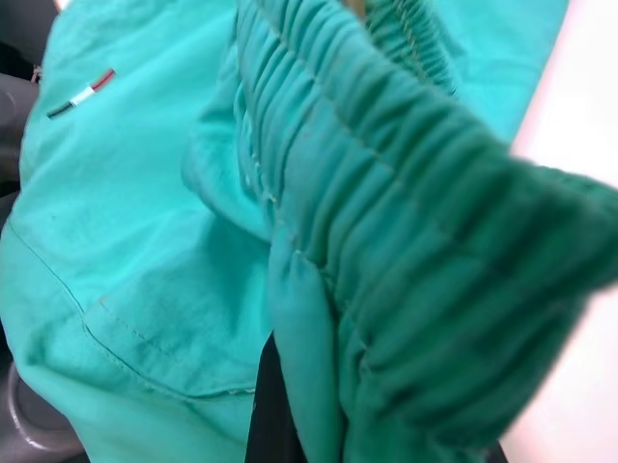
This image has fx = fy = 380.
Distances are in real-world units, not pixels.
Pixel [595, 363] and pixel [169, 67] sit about 0.206 m from each other.
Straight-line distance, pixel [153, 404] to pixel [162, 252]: 0.040 m.
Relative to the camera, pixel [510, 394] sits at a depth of 0.064 m.
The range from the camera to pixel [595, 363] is 0.158 m.
